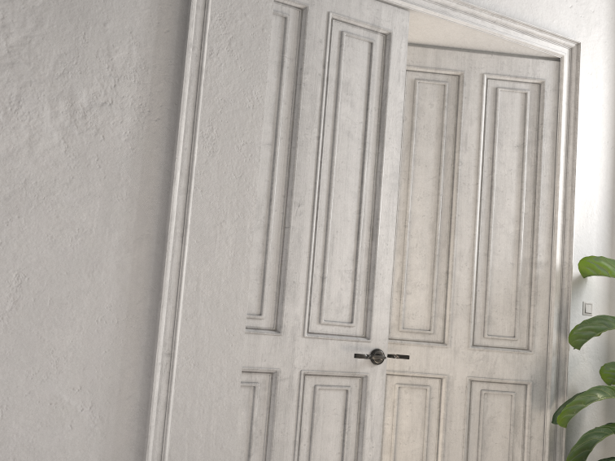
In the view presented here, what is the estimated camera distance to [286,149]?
3487 millimetres

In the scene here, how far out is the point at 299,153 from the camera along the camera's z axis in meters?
3.49

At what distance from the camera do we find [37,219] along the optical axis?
2.91 m

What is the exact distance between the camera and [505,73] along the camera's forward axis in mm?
4294

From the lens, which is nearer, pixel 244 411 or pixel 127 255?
pixel 127 255

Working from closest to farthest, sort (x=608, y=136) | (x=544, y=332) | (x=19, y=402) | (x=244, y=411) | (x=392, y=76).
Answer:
(x=19, y=402), (x=244, y=411), (x=392, y=76), (x=544, y=332), (x=608, y=136)

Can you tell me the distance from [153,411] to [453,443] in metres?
1.80

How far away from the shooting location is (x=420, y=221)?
13.7ft

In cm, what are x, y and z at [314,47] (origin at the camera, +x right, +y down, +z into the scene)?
(3, -90, 358)

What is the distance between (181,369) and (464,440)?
1.76m

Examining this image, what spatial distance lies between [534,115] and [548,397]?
165cm

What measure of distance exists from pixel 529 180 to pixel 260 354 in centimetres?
198

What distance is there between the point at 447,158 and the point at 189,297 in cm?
185

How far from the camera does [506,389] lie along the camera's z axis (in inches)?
160

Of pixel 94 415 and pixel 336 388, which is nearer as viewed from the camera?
pixel 94 415

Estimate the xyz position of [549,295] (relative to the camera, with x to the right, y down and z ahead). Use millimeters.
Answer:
(1395, 375, 4130)

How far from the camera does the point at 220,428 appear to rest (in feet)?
10.4

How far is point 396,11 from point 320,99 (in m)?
0.69

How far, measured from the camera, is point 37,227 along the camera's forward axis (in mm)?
2909

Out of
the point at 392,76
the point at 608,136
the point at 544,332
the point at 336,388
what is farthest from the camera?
the point at 608,136

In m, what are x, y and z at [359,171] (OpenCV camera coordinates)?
(0.26, -0.30, 3.66)

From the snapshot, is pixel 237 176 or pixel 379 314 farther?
pixel 379 314

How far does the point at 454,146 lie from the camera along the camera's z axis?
13.9 ft
